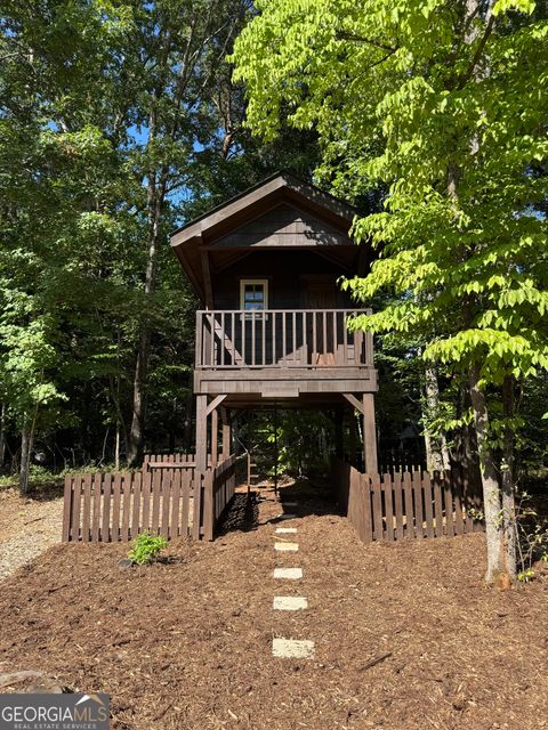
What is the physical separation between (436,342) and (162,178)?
18.6 m

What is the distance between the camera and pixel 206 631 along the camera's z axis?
4.35 meters

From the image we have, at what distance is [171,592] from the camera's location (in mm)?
5402

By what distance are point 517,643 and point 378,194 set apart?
63.5 feet

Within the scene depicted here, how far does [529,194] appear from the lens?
528cm

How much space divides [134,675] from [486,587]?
392 centimetres

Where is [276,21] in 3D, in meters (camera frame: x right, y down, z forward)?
(0.04, -5.28, 7.07)

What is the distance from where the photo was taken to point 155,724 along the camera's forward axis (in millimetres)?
2965

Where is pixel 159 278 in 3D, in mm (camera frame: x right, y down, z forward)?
(-5575, -4188, 22406)

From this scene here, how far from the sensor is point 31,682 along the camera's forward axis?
10.3 ft

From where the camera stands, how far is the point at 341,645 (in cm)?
405

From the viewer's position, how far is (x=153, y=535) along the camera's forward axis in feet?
25.4

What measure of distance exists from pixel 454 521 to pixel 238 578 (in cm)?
395

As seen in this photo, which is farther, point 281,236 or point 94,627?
point 281,236

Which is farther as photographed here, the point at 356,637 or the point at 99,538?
the point at 99,538

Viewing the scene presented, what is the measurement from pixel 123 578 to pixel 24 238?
11542 millimetres

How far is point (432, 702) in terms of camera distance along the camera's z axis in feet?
10.5

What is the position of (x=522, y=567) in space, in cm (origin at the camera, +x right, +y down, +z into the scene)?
(293, 239, 544)

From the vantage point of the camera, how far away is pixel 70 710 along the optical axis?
2.89m

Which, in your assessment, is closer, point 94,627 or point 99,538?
point 94,627

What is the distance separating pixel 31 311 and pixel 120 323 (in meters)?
5.78

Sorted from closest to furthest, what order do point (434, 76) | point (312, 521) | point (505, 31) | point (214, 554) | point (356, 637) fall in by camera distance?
point (356, 637), point (434, 76), point (214, 554), point (312, 521), point (505, 31)

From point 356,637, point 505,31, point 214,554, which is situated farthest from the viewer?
point 505,31
